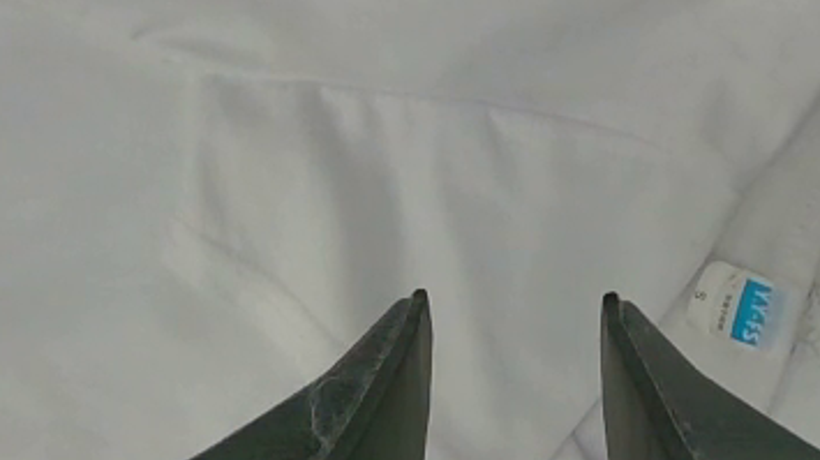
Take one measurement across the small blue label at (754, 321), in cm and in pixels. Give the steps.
Actual size ~ 2.0 cm
Edges: (748, 342), (767, 285)
Apparent size = sqrt((767 - 748)**2 + (342 - 285)**2) = 60 px
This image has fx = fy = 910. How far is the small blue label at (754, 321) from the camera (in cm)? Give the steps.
Distance = focal length * actual size / apparent size = 910 * 2.0 / 60 = 30.3 cm
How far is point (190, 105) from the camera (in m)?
0.302
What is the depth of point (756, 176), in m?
0.303
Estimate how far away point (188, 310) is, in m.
0.299
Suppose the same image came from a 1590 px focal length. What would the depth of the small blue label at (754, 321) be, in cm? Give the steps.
Distance = focal length * actual size / apparent size = 1590 * 2.0 / 60 = 53.0 cm
